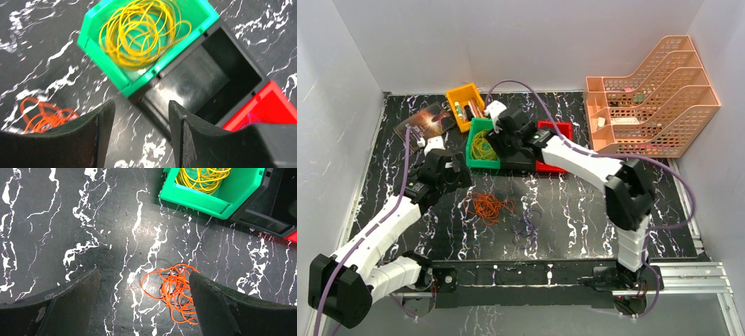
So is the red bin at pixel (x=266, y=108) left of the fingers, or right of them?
In the photo, the red bin at pixel (x=266, y=108) is found to the right of the gripper.
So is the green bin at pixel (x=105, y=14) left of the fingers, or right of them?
In the photo, the green bin at pixel (x=105, y=14) is found to the left of the gripper.
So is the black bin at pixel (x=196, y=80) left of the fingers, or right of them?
In the photo, the black bin at pixel (x=196, y=80) is found to the right of the gripper.
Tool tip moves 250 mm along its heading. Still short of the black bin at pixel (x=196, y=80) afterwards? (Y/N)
N
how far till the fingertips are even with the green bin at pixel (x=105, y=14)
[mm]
Along where the gripper points, the separation between its tips and the green bin at pixel (x=105, y=14) is 135 mm.
